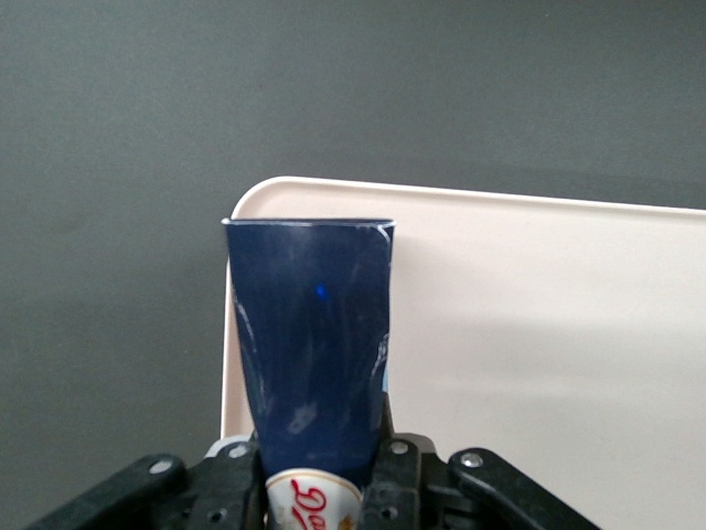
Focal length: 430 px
The tray near 552,331 nearer to the lens than the box near 312,331?
Answer:
nope
From where this photo was taken, how far away is the dark grey table near 111,221 in m? Leave out the unit.
Answer:
0.254
How far is the point at 149,110 from where the picture was taken in m? Leave out the unit.
Answer:
0.249
